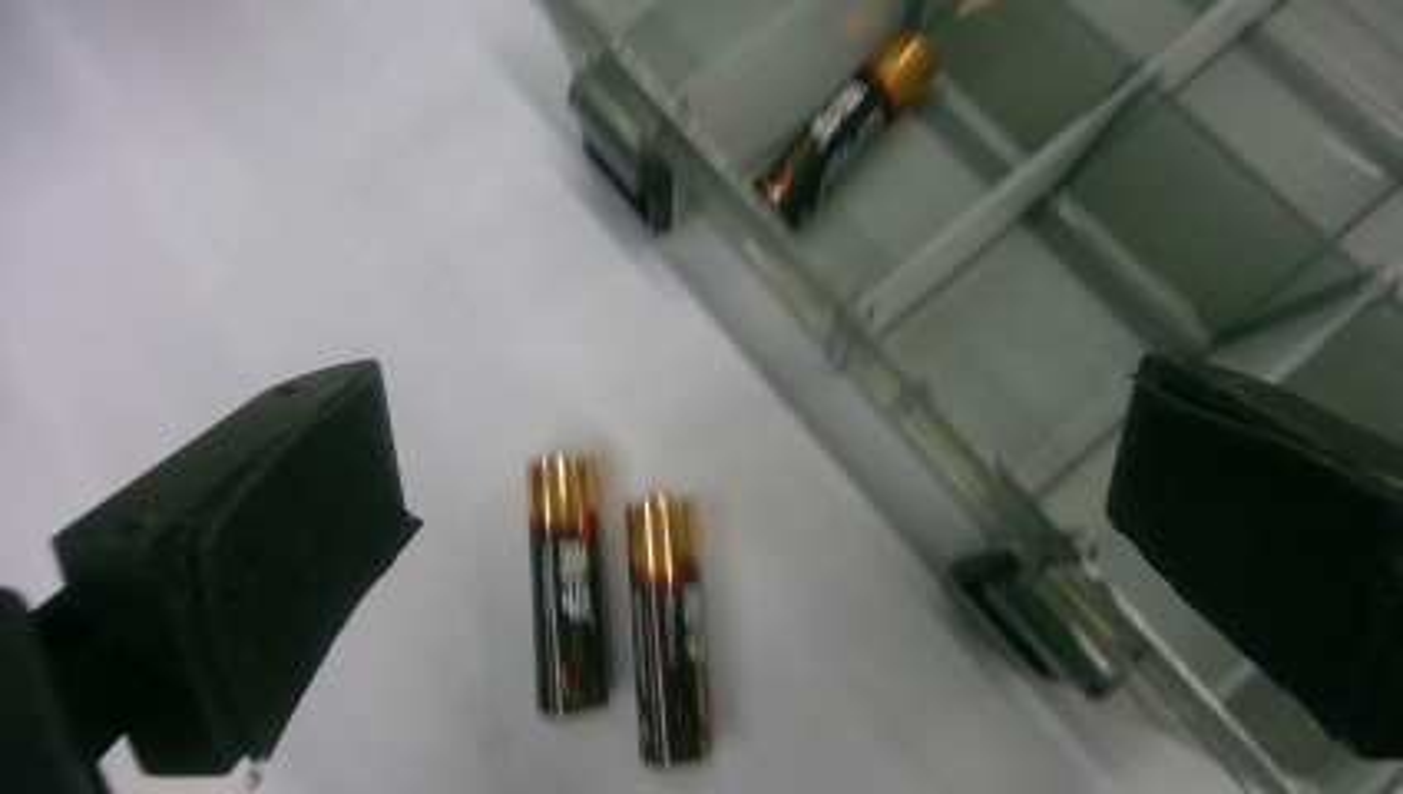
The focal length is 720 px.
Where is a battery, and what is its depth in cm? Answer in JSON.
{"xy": [663, 570], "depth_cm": 13.8}
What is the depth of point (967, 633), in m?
0.143
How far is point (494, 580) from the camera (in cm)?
15.2
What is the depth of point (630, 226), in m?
0.164
